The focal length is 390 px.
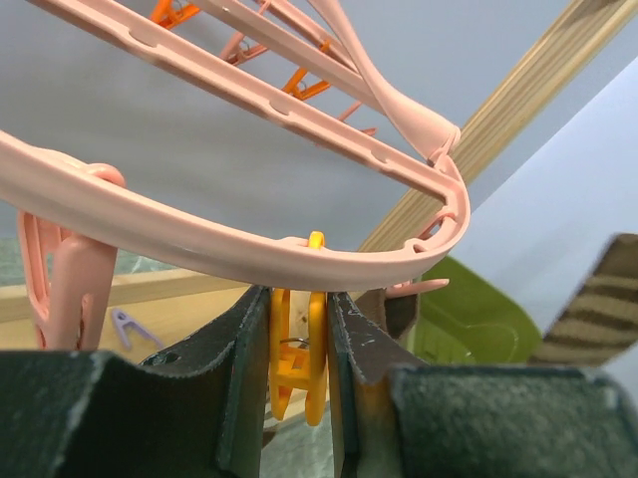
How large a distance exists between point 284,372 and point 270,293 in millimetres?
30

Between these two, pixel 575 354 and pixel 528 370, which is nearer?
pixel 528 370

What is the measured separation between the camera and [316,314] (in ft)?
0.434

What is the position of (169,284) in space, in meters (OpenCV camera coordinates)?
(-0.201, 0.058, 0.530)

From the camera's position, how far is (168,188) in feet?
1.778

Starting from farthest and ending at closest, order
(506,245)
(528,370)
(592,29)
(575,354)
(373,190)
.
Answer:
(506,245)
(373,190)
(592,29)
(575,354)
(528,370)

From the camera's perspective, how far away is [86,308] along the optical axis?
11.5 centimetres

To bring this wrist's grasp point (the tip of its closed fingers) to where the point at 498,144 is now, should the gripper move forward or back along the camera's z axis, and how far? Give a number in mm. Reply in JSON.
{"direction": "forward", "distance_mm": 230}

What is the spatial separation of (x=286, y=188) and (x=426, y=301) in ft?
1.204

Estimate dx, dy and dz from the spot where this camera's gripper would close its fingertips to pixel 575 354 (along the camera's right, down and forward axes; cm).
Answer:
(19.4, 6.5, 13.3)

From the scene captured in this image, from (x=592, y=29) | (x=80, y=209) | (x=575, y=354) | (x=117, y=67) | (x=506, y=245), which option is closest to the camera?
(x=80, y=209)

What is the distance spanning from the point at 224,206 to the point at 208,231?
1.697 ft

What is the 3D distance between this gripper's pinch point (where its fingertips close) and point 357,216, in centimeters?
62.7

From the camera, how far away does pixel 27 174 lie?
0.089 metres

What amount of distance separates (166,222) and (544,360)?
30.5cm

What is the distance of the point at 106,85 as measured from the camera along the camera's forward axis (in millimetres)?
407

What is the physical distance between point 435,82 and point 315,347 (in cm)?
54.3

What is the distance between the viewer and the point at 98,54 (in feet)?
1.253

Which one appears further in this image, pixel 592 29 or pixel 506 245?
pixel 506 245

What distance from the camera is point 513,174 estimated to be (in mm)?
870

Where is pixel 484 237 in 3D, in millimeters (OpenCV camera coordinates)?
(397, -10, 922)

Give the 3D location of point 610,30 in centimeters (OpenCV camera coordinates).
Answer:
(24.3, -17.5, 32.0)

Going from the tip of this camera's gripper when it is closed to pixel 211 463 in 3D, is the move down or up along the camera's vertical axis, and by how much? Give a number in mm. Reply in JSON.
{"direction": "down", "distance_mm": 22}

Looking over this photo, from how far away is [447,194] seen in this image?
0.773 feet

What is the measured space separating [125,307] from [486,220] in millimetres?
784

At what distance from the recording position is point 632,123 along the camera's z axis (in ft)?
2.310

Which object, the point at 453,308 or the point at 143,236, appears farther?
the point at 453,308
